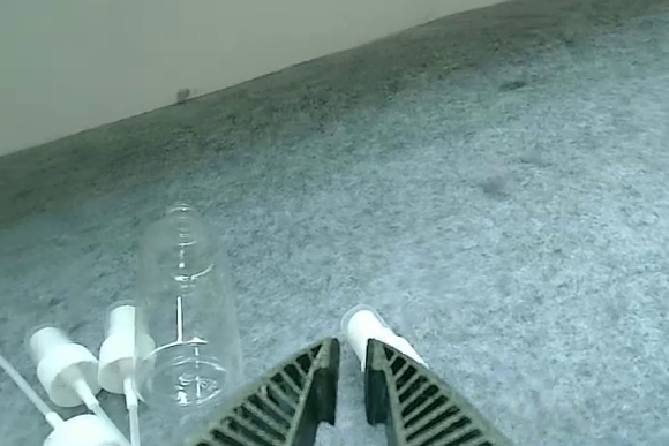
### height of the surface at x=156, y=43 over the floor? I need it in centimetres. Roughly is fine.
5

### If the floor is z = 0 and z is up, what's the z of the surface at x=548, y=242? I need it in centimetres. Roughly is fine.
0

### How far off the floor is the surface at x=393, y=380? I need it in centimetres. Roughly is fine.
8

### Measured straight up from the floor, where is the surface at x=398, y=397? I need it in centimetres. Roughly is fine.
9

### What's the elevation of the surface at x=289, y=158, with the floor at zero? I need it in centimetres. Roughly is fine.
0

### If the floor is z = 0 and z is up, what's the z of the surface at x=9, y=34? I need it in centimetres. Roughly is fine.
8

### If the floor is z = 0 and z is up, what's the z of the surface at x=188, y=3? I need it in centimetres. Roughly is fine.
7

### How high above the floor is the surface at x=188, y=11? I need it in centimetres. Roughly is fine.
6

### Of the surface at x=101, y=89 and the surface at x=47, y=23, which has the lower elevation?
surface at x=101, y=89

